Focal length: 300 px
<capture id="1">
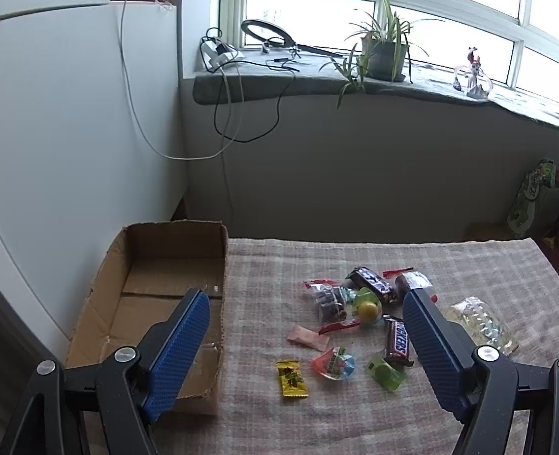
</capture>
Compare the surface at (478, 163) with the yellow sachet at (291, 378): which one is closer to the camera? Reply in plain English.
Of the surface at (478, 163) and the yellow sachet at (291, 378), nearest the camera position is the yellow sachet at (291, 378).
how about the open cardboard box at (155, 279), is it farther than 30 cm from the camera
Yep
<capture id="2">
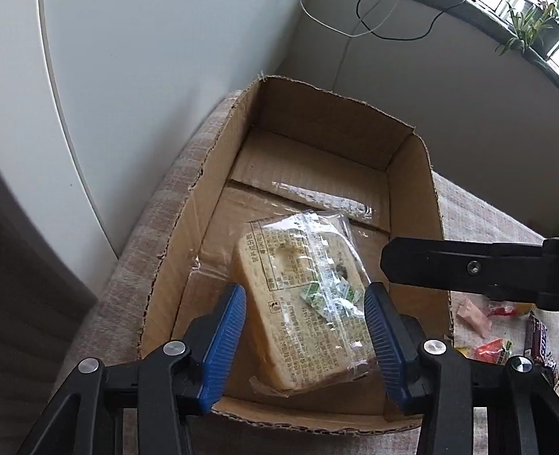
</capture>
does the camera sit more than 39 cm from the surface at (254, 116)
Nope
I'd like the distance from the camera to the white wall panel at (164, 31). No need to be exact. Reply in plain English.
The distance from the camera to the white wall panel at (164, 31) comes out to 15 cm.
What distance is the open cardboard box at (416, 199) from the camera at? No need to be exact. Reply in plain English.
Looking through the camera, the open cardboard box at (416, 199) is about 24 cm away.
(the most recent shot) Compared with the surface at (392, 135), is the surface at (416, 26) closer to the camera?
Nope
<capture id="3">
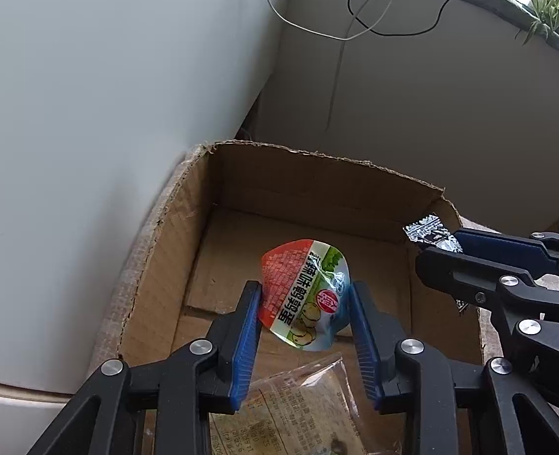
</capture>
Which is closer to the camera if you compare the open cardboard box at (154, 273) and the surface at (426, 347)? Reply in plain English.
Comparing the open cardboard box at (154, 273) with the surface at (426, 347), the nearer to the camera is the surface at (426, 347).
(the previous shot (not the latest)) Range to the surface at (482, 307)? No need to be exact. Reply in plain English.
The distance between the lens and the surface at (482, 307) is 25 cm.
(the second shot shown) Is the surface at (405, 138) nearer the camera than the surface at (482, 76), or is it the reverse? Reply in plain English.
Of the surface at (405, 138) and the surface at (482, 76), nearest the camera position is the surface at (405, 138).
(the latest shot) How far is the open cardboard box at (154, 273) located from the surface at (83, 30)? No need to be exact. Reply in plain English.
The vector from the open cardboard box at (154, 273) to the surface at (83, 30) has a length of 12 cm.
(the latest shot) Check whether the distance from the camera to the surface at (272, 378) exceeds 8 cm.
Yep
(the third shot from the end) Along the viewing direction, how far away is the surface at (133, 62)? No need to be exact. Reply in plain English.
The camera is separated from the surface at (133, 62) by 45 cm.
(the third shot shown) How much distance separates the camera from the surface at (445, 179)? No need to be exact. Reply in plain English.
From the lens, the surface at (445, 179) is about 65 cm away.
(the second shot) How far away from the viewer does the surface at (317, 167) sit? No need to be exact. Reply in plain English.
Along the camera's viewing axis, the surface at (317, 167) is 28 cm out.
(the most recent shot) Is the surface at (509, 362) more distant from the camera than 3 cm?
Yep
